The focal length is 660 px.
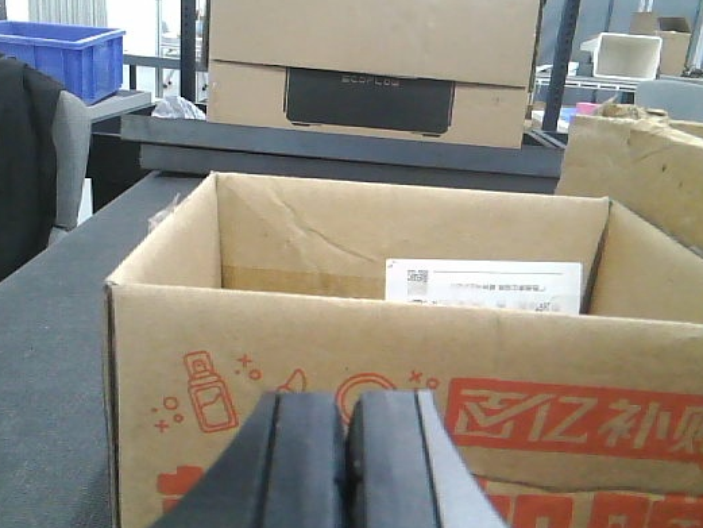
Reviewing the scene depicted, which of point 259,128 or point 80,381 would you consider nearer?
point 80,381

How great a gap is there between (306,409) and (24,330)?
46.5cm

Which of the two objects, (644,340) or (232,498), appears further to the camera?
(644,340)

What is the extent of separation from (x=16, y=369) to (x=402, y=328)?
33.8 cm

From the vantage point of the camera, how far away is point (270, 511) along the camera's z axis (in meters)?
0.076

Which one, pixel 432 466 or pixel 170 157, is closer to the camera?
pixel 432 466

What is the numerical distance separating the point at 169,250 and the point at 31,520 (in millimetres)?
155

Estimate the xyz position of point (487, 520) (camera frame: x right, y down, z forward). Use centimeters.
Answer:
(1.5, 2.8, 7.5)

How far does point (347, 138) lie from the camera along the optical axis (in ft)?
3.119

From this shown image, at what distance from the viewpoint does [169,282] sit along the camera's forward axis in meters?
0.268

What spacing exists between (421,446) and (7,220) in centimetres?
115.5

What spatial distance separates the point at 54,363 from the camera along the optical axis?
1.484ft

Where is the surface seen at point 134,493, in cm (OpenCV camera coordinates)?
(-7.4, 7.8, 22.8)

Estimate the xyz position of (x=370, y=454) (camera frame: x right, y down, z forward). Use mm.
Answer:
(2, 24, 85)

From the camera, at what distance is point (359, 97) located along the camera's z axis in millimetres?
968

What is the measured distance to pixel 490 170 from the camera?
3.221ft

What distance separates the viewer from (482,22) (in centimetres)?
95.2

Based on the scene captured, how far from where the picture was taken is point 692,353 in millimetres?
207

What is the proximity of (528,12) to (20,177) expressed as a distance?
83.3cm

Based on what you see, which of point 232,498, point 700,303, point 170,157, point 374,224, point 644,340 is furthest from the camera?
point 170,157

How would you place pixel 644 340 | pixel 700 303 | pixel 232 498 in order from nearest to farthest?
pixel 232 498
pixel 644 340
pixel 700 303

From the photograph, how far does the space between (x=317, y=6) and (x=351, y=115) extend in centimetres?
15.9

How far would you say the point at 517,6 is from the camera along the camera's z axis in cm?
93.5
